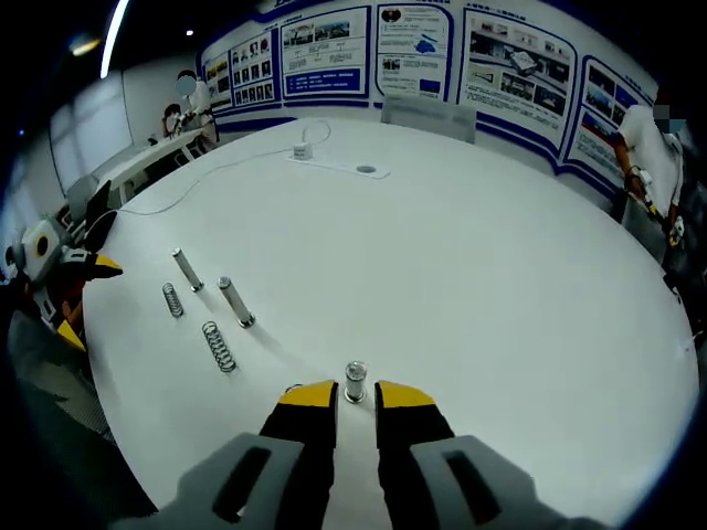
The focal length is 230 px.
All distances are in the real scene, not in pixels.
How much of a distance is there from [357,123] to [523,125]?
57.30 inches

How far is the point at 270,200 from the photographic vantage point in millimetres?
365

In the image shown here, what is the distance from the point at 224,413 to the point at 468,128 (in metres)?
1.163

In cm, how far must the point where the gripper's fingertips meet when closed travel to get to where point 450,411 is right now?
8.8

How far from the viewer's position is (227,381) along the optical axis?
16.3cm

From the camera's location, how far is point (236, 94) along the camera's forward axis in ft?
7.636

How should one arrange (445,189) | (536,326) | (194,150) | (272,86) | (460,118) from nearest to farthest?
(536,326)
(445,189)
(460,118)
(194,150)
(272,86)

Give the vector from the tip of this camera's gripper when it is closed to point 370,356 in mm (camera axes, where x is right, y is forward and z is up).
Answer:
(7, 62, -8)

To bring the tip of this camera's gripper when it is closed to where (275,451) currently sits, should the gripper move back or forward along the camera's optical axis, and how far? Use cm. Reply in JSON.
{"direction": "back", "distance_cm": 7.3}

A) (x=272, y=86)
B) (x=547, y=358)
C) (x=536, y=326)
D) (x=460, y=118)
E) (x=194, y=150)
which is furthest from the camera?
(x=272, y=86)

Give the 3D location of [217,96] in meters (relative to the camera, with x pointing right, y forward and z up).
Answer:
(-2.328, 2.492, 2.922)

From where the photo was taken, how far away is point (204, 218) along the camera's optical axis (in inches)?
13.22

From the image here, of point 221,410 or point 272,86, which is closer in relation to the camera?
point 221,410

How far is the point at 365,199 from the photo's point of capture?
0.365m

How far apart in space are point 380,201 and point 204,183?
1.395 ft

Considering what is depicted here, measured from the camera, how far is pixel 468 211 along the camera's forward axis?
357mm

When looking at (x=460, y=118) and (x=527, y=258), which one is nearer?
(x=527, y=258)

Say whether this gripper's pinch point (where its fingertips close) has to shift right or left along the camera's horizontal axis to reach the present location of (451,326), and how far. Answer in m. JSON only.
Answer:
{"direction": "right", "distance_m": 0.085}

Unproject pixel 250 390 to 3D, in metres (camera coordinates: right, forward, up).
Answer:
(-0.088, 0.160, -0.097)

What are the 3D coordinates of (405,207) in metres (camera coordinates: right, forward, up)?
(0.076, 0.353, 0.104)

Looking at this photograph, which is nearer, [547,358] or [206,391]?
[206,391]

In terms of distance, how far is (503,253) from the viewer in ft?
0.931

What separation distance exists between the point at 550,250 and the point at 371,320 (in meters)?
0.338

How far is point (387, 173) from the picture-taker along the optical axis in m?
0.444

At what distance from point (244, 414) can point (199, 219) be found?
33.9 cm

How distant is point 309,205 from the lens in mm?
350
